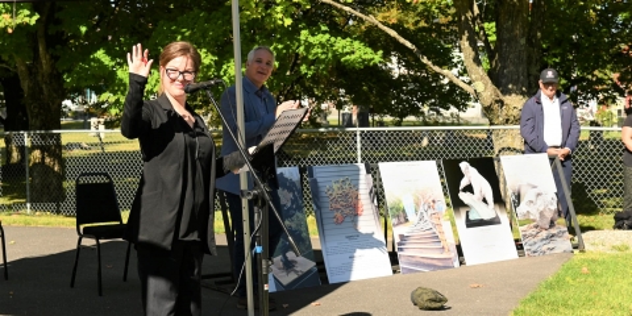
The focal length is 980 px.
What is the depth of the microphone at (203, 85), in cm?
520.3
